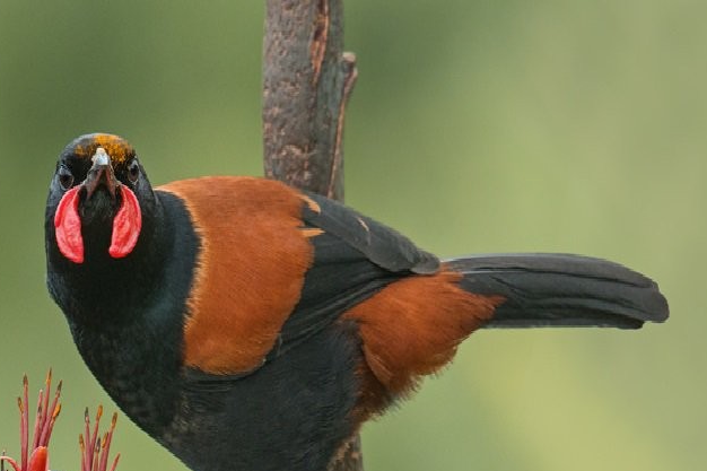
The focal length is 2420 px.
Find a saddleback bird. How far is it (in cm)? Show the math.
Position in the image: (277, 337)
Endpoints: (85, 359), (661, 297)
Size in the image = √((661 − 85)² + (359 − 297)²) = 579 px
Actual size ≈ 20.8 cm
Distance = focal length × actual size ÷ size in the image = 2420 × 20.8 ÷ 579 = 86.9 cm
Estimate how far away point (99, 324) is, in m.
0.84
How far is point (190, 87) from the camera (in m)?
1.14
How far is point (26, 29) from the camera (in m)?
1.12
